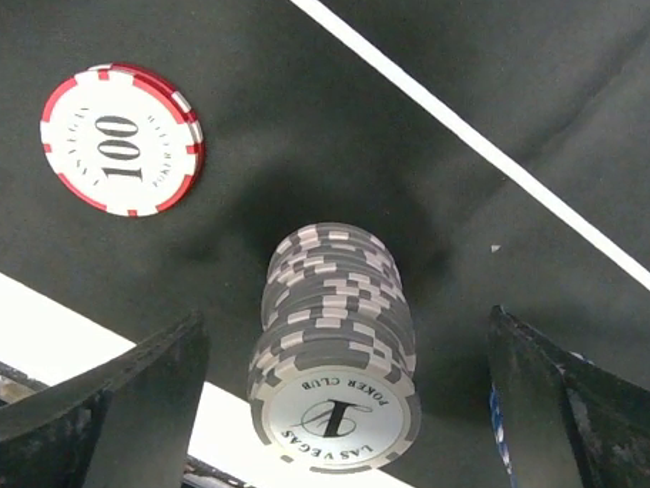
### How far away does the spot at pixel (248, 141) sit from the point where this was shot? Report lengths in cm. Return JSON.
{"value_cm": 15.5}

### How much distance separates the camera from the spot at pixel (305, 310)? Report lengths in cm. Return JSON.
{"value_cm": 13.6}

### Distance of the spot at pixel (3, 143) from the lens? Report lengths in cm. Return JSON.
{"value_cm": 16.0}

